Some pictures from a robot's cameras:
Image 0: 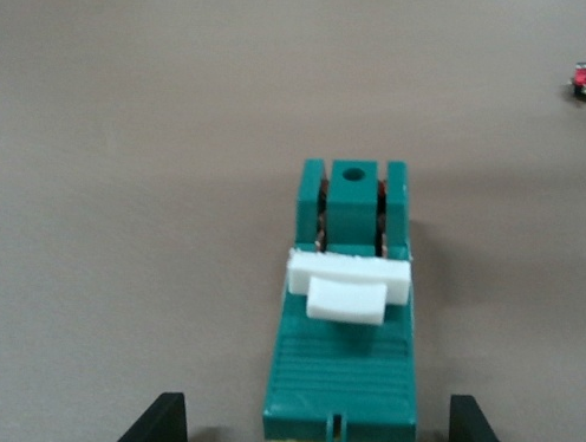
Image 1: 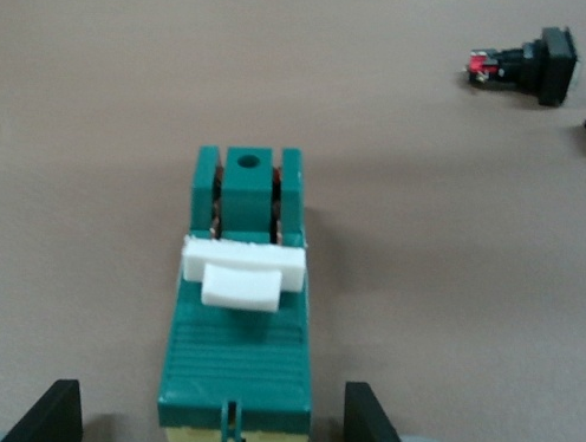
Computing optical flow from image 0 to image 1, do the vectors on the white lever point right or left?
Left

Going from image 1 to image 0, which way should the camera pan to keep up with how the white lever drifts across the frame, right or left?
Right

